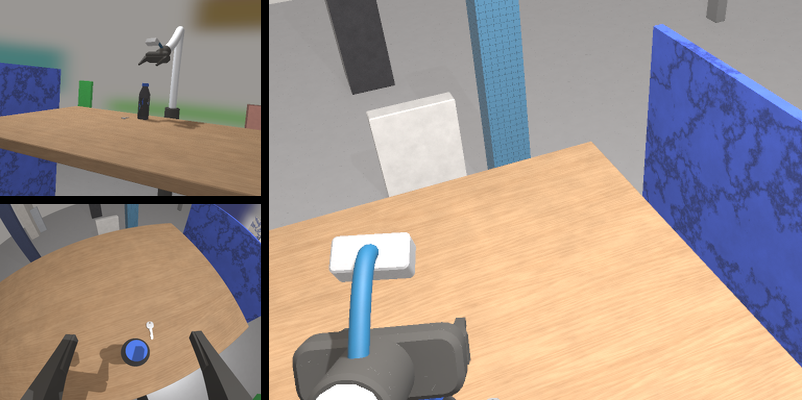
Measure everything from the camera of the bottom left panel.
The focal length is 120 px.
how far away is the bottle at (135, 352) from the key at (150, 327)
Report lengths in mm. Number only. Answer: 180
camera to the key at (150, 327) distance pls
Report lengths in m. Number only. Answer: 0.331
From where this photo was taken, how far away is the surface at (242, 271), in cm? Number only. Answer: 39.2
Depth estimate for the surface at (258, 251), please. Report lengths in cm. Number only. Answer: 27.3
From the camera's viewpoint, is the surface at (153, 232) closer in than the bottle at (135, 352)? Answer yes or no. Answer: No
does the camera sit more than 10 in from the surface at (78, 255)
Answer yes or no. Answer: Yes
